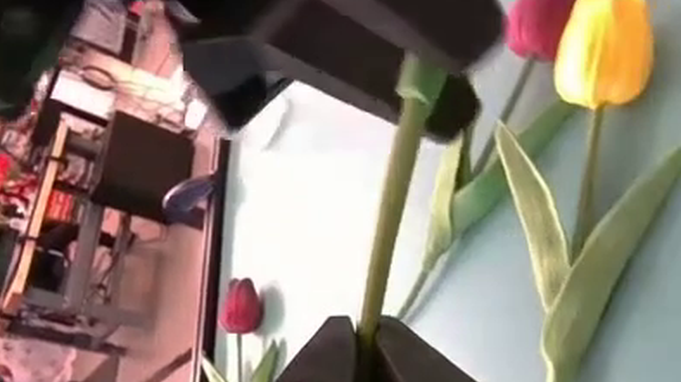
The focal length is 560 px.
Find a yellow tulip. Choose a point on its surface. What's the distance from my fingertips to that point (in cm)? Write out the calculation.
Where the fingertips would meet: pixel (363, 346), depth ≈ 11.0 cm
Yellow tulip: pixel (602, 44), depth ≈ 21.4 cm
Ahead = object depth - fingertip depth = 21.4 - 11.0 = 10.4 cm
Right of the fingertips ≈ 10.2 cm
Down from the fingertips ≈ -9.8 cm
Distance = sqrt(ahead^2 + right^2 + down^2) = sqrt(10.4^2 + 10.2^2 + (-9.8)^2) = 17.6 cm
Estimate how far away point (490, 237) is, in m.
0.27
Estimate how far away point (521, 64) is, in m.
0.29
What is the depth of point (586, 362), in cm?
21.4
